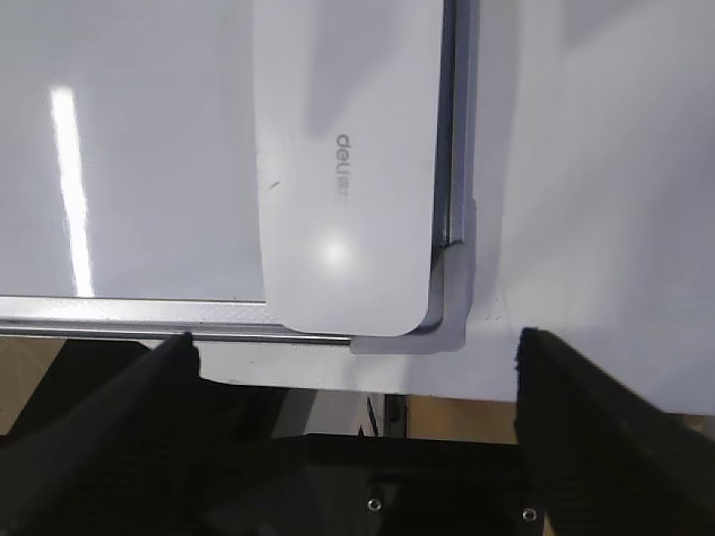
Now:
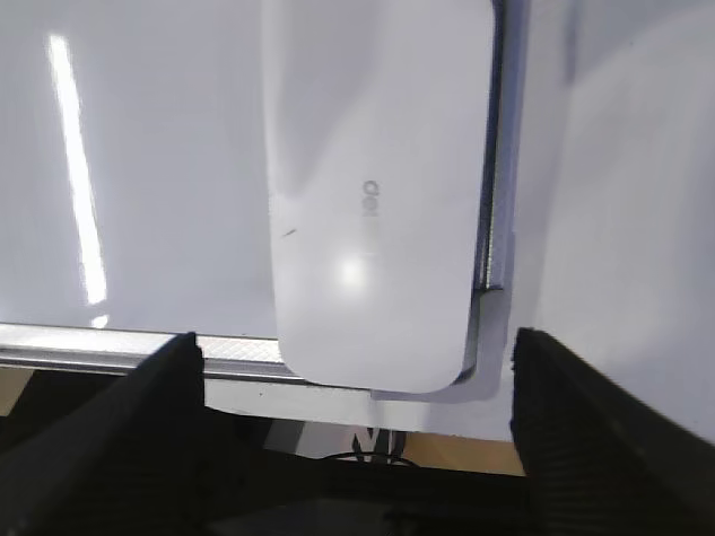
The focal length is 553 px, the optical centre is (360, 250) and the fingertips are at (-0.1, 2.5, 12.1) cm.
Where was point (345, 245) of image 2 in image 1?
[322, 201]
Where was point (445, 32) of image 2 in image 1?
out of view
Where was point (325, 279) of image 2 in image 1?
[305, 234]
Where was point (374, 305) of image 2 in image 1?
[349, 257]
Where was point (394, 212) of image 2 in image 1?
[363, 163]
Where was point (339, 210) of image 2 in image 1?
[316, 164]
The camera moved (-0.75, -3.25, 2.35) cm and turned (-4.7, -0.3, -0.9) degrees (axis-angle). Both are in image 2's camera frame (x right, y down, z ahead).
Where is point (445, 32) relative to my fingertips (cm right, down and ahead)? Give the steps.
In image 1: out of view, so can't triangulate
Depth by eye: about 14.4 cm
Right of the camera = (x - centre x) * depth / focal length = (445 - 360) * 14.4 / 553 = 2.2 cm
Down from the camera = (y - centre y) * depth / focal length = (32 - 250) * 14.4 / 553 = -5.7 cm
Offset = (right, down, depth) - fingertips = (2.2, -5.7, 14.4) - (-0.1, 2.5, 12.1) = (2.3, -8.2, 2.3) cm
Would closing now pinch that exact spot? no
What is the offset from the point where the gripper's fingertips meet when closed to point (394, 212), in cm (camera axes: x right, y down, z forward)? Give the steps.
In image 1: (363, 163)
Lens distortion: small
Corrected for the turn = (363, 163) rotated by (4.7, 0.3, 0.9) degrees = (368, 116)
Parallax in y = 116 - 212 = -96 px
Pixels from centre = 116 - 250 = -134 px
Depth = (focal length * move down - pixels from centre * move ahead) / parallax = (553 * (-3.25) - (-134) * 2.35) / (-96) = (-1797.25 - (-314.9)) / (-96) = -1482.35 / (-96) = 15.4 cm
Right of the camera = (x - centre x) * depth / focal length = (394 - 360) * 15.4 / 553 = 0.9 cm
Down from the camera = (y - centre y) * depth / focal length = (212 - 250) * 15.4 / 553 = -1.1 cm
Offset = (right, down, depth) - fingertips = (0.9, -1.1, 15.4) - (-0.1, 2.5, 12.1) = (1.0, -3.6, 3.3) cm
Would closing now pinch that exact spot? no
